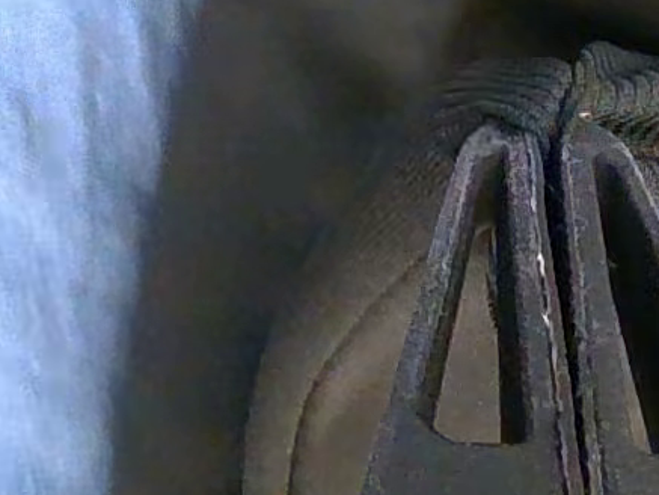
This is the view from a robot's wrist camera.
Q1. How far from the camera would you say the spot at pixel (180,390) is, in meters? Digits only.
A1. 0.212

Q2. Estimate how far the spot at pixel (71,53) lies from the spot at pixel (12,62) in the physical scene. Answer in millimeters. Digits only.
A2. 11

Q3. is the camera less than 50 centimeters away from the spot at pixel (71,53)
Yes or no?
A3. Yes.

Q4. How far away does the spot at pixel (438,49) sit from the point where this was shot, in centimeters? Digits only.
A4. 20.0

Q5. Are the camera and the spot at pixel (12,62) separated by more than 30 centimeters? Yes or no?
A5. No.

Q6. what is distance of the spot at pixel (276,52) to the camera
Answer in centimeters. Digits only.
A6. 19.7

